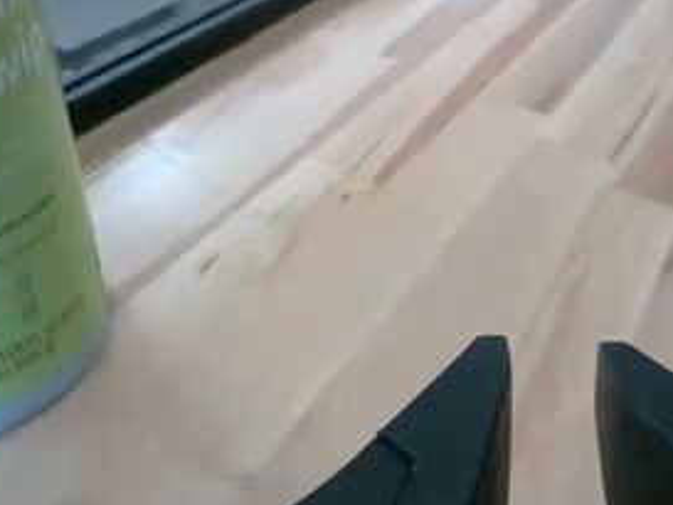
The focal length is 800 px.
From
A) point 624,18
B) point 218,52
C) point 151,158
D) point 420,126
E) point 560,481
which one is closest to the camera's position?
point 560,481

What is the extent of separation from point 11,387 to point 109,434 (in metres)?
0.034

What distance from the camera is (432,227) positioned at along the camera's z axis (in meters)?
0.364

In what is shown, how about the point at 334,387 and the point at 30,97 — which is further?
the point at 334,387

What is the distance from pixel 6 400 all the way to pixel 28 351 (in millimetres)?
19

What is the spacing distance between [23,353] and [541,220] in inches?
8.78

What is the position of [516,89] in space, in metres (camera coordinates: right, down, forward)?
(0.107, -0.097, 0.463)

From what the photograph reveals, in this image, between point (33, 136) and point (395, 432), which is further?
point (33, 136)

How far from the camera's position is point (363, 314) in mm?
322

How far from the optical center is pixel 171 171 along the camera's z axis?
0.394 metres

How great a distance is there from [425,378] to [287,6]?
1.023 feet

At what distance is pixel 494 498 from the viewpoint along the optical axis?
7.6cm

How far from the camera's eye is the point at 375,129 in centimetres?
42.7

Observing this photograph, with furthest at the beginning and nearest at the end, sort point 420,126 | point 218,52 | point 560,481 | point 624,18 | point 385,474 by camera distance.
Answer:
1. point 624,18
2. point 218,52
3. point 420,126
4. point 560,481
5. point 385,474

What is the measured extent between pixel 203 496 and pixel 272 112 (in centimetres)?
23.3

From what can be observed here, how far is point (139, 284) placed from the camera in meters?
0.336

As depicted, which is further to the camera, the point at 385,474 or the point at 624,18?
the point at 624,18

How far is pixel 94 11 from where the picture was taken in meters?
2.518

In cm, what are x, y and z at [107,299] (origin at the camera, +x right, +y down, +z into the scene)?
(-8.6, 1.8, 32.9)

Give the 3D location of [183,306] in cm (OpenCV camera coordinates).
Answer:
(-5.8, 2.1, 32.6)

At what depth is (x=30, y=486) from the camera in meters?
0.265

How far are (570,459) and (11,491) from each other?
17.9cm

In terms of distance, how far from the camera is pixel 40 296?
0.857 feet
